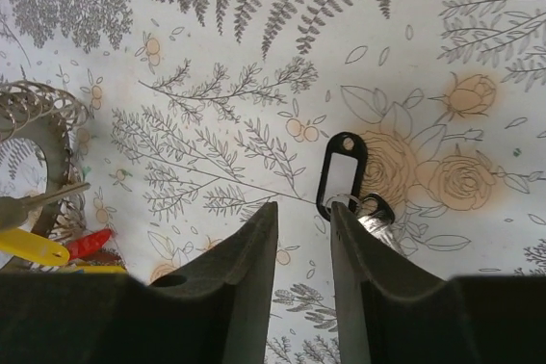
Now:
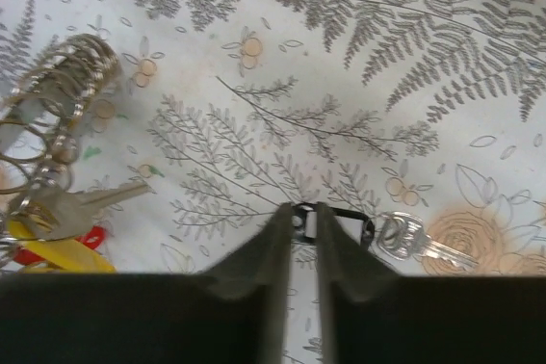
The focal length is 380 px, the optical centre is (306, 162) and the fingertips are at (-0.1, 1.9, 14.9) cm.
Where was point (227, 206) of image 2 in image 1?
[178, 186]
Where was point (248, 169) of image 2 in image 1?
[182, 150]
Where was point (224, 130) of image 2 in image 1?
[157, 123]
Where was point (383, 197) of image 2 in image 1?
[288, 141]
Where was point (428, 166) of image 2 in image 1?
[315, 97]
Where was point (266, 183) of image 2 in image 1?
[197, 158]
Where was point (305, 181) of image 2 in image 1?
[224, 146]
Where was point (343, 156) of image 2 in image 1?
[244, 114]
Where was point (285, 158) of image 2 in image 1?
[203, 131]
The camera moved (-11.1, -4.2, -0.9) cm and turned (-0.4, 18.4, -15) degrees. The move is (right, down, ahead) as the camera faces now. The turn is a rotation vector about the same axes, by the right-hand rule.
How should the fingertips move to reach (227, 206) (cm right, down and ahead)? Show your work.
In image 1: (178, 186)
Lens distortion: small
Without the rotation = (178, 186) rotated by (0.4, -18.4, 15) degrees = (19, 129)
Disparity in x = 19 − 227 = -208 px
Pixels from centre = 19 − 306 = -287 px
Depth = (focal length × move right − pixels from centre × move ahead) / disparity = (380 × (-11.1) − (-287) × (-0.9)) / (-208) = (-4218 − 258.3) / (-208) = -4476.3 / (-208) = 21.5 cm
Right of the camera = (x − centre x) × depth / focal length = (227 − 306) × 21.5 / 380 = -4.5 cm
Down from the camera = (y − centre y) × depth / focal length = (206 − 162) × 21.5 / 380 = 2.5 cm
Offset = (right, down, depth) − fingertips = (-4.5, 2.5, 21.5) − (-0.1, 1.9, 14.9) = (-4.4, 0.6, 6.6) cm
Would the fingertips close on that exact spot? no
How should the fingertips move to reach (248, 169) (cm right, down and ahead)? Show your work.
In image 1: (182, 150)
Lens distortion: small
Without the rotation = (182, 150) rotated by (0.4, -18.4, 15) degrees = (36, 90)
Disparity in x = 36 − 248 = -212 px
Pixels from centre = 36 − 306 = -270 px
Depth = (focal length × move right − pixels from centre × move ahead) / disparity = (380 × (-11.1) − (-270) × (-0.9)) / (-212) = (-4218 − 243) / (-212) = -4461 / (-212) = 21.0 cm
Right of the camera = (x − centre x) × depth / focal length = (248 − 306) × 21.0 / 380 = -3.2 cm
Down from the camera = (y − centre y) × depth / focal length = (169 − 162) × 21.0 / 380 = 0.4 cm
Offset = (right, down, depth) − fingertips = (-3.2, 0.4, 21.0) − (-0.1, 1.9, 14.9) = (-3.1, -1.5, 6.1) cm
Would the fingertips close on that exact spot? no
